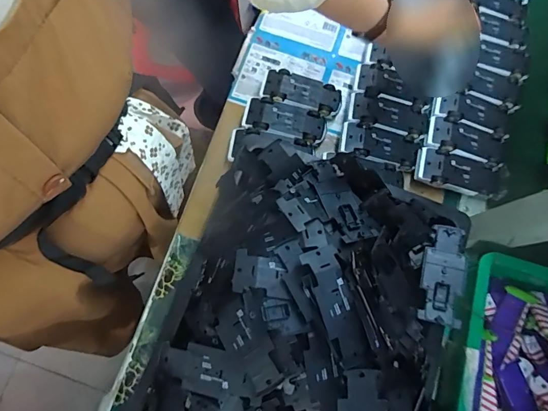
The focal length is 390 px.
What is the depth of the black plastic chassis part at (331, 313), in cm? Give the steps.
Opposite edges: (315, 248), (358, 367)
Real size ~ 13.3 cm
Size in the image = sqrt((358 - 315)**2 + (367 - 248)**2) = 127 px
Depth = focal length * real size / size in the image = 390 * 13.3 / 127 = 40.8 cm
